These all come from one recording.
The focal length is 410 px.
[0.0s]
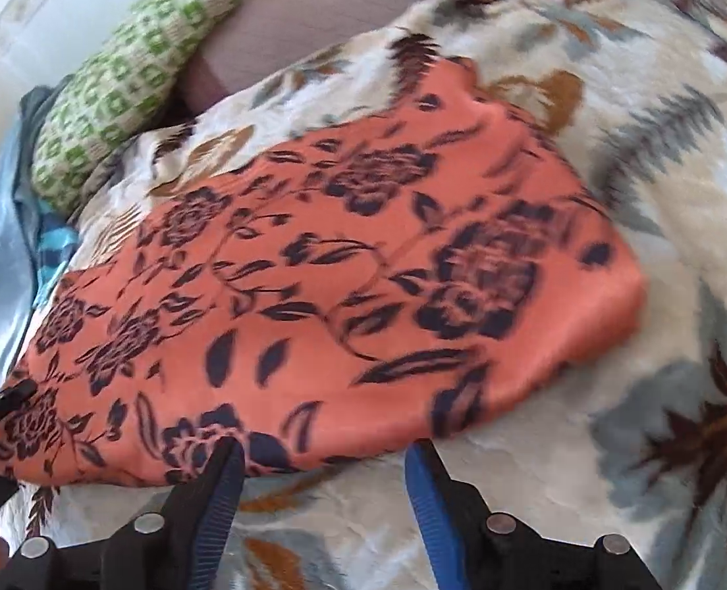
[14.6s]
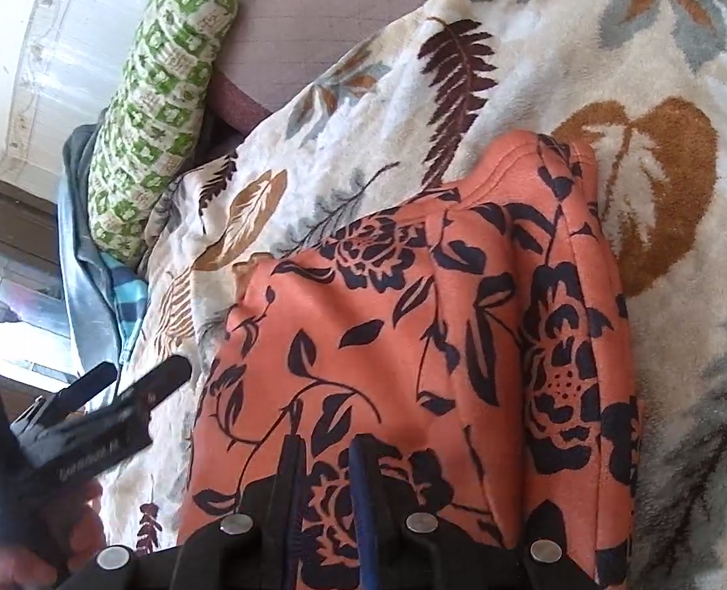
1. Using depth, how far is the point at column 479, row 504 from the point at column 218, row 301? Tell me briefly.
Somewhere around 0.347 meters.
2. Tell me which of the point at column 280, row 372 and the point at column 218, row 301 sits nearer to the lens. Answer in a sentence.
The point at column 280, row 372 is closer to the camera.
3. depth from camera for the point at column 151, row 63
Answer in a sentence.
I'd estimate 0.420 meters.
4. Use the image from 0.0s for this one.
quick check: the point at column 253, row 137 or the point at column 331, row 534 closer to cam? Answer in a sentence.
It looks like the point at column 331, row 534 is nearer.
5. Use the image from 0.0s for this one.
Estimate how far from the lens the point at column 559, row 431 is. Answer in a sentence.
I'd estimate 0.141 meters.
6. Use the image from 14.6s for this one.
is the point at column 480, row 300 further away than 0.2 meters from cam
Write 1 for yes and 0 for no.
0
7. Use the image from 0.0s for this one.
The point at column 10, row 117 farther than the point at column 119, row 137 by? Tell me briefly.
0.246 meters more distance.
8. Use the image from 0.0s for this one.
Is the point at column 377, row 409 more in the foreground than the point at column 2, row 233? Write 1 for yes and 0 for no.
1
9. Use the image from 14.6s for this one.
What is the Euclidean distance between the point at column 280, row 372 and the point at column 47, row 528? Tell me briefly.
Looks like 0.154 meters.
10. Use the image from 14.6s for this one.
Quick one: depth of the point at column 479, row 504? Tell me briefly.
Maybe 0.102 meters.
